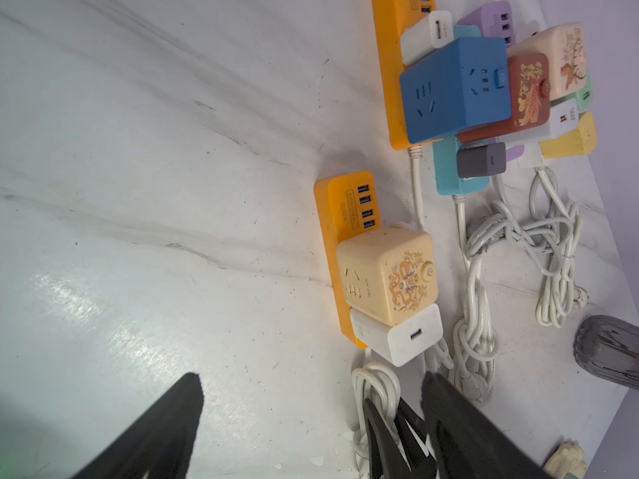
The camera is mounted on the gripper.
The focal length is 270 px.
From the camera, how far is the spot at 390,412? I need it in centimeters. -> about 27.2 cm
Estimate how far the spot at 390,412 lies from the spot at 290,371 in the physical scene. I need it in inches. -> about 4.3 in
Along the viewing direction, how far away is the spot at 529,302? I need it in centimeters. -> about 41.6 cm
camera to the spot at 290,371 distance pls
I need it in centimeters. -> about 26.7 cm
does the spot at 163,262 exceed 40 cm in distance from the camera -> no
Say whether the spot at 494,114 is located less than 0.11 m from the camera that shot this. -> no
